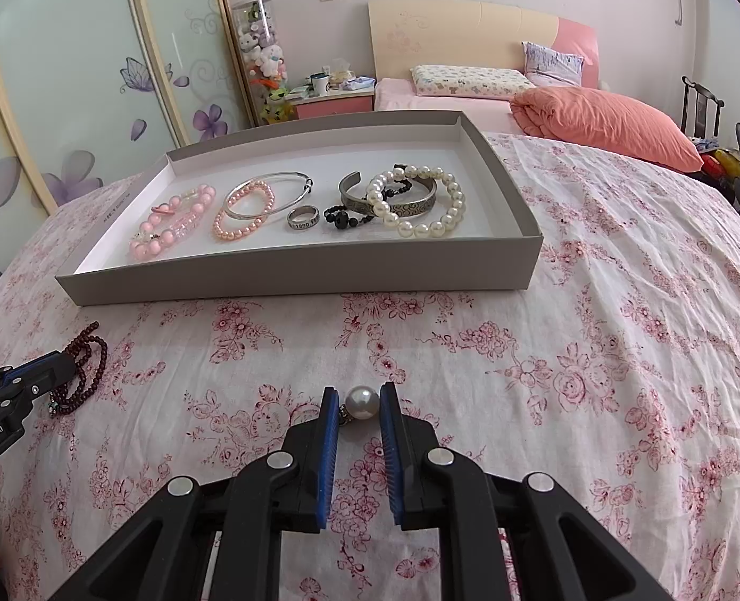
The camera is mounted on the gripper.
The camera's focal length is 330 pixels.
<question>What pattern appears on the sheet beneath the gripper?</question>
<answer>The sheet bears a pinkish-red floral print on a white ground.</answer>
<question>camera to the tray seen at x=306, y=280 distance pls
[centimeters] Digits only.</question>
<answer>15.7</answer>
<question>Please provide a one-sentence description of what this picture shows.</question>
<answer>A black gripper is positioned around a small pearl piece on a bed, in front of a shallow grey box holding bracelets and a ring, with further bedroom furnishings behind.</answer>
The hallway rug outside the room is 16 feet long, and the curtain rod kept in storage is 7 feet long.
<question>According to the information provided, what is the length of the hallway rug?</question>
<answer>The hallway rug is stated to be 16 feet long.</answer>
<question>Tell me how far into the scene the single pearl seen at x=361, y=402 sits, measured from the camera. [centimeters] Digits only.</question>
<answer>11.8</answer>
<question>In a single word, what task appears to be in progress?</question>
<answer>Tidying</answer>
